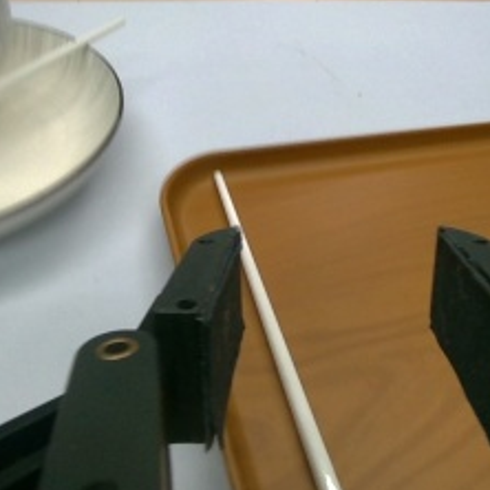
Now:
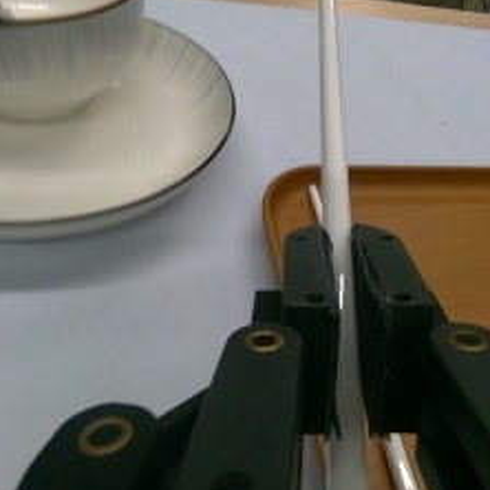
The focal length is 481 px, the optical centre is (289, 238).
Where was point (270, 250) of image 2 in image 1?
[172, 244]
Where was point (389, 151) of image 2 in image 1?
[301, 129]
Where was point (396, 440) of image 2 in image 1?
[310, 421]
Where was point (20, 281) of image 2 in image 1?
out of view
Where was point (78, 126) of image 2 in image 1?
out of view
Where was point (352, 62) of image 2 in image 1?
[261, 46]
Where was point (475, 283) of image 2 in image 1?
[393, 249]
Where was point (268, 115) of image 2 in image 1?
[172, 109]
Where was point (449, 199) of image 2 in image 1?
[364, 169]
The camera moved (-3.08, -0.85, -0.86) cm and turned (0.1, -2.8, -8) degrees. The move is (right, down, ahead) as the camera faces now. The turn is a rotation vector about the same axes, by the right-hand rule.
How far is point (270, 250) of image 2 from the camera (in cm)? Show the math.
In image 1: (172, 244)
Lens distortion: small
Corrected for the turn = (172, 244) rotated by (-0.1, 2.8, 8) degrees = (197, 230)
Shift in x = 197 - 270 = -73 px
Pixels from centre = 197 - 289 = -92 px
Depth = (focal length × move right - pixels from centre × move ahead) / shift = (481 × (-3.08) - (-92) × (-0.86)) / (-73) = (-1481.48 - 79.12) / (-73) = -1560.6 / (-73) = 21.4 cm
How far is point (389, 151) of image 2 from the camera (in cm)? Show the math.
In image 1: (301, 129)
Lens distortion: small
Corrected for the turn = (301, 129) rotated by (-0.1, 2.8, 8) degrees = (340, 134)
Shift in x = 340 - 389 = -49 px
Pixels from centre = 340 - 289 = 51 px
Depth = (focal length × move right - pixels from centre × move ahead) / shift = (481 × (-3.08) - 51 × (-0.86)) / (-49) = (-1481.48 - (-43.86)) / (-49) = -1437.62 / (-49) = 29.3 cm
